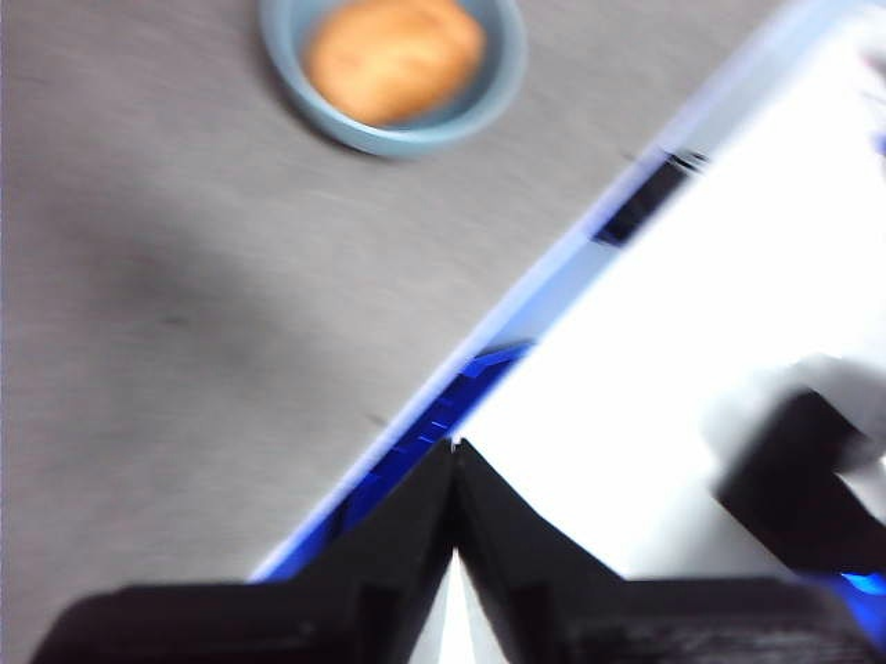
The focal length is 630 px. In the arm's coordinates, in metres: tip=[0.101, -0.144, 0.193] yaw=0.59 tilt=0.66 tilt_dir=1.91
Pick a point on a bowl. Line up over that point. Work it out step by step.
Bowl: pixel (402, 137)
Spot straight below the gripper: (381, 501)
Offset right in the picture ~ 0.001 m
Offset up in the picture ~ 0.163 m
Picture right, in the arm's axes = (cos(yaw), sin(yaw)) = (cos(0.59), sin(0.59)) = (0.831, 0.556)
Picture up, in the arm's axes = (-sin(yaw), cos(yaw)) = (-0.556, 0.831)
Move = offset right * picture right + offset up * picture up = 0.001 * (0.831, 0.556) + 0.163 * (-0.556, 0.831) = (-0.090, 0.136) m
Target = tip + move = (0.101, -0.144) + (-0.090, 0.136) = (0.011, -0.008) m
Distance to move = sqrt((-0.090)**2 + 0.136**2) = 0.163 m
Lined up before the move (within 0.02 m)? 0.163 >= 0.02, so no
